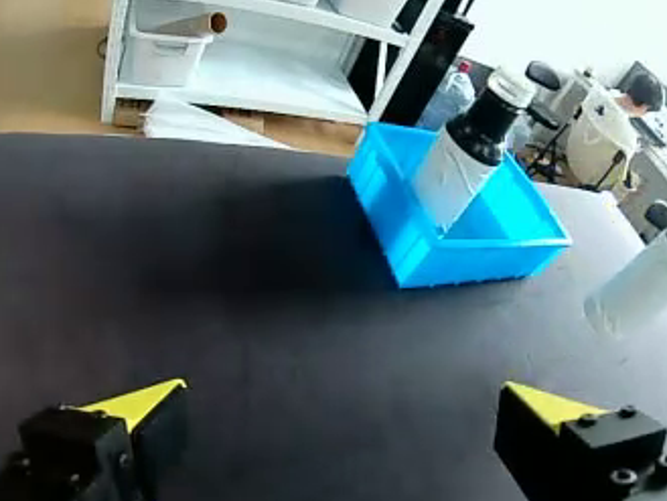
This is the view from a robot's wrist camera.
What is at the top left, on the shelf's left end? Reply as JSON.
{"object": "white plastic bin with a cardboard tube"}
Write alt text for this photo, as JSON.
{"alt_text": "A robot gripper's view of a dark tabletop with a bottle standing in a blue bin and a white shelf behind."}
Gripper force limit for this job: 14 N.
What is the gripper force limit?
14 N
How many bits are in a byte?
Eight bits
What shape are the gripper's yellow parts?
The yellow parts look roughly triangular.
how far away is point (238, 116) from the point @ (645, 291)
About 161.6 cm
